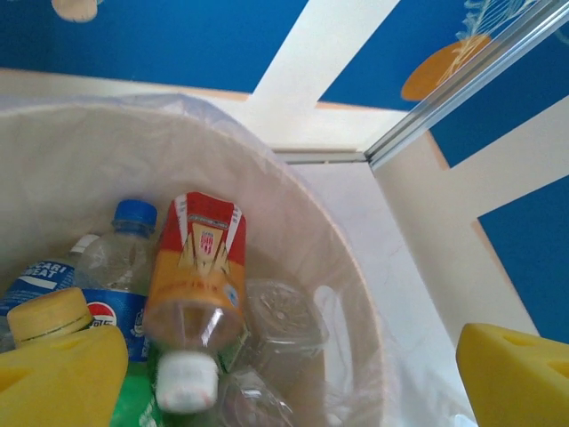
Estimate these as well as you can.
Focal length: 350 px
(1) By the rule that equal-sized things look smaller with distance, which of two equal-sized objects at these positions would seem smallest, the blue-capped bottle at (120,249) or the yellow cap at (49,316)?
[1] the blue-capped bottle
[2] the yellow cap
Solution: 1
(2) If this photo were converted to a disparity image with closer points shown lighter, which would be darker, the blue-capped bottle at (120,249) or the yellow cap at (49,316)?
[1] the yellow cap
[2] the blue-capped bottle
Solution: 2
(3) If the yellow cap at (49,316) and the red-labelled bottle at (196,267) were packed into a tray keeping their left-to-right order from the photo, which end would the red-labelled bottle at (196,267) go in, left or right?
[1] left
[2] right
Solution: 2
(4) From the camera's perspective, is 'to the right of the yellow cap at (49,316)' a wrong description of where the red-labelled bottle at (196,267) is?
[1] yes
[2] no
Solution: 2
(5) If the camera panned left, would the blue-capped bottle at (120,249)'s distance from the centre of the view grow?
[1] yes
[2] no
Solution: 2
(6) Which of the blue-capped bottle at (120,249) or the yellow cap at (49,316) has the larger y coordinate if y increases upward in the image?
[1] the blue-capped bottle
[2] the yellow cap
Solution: 1
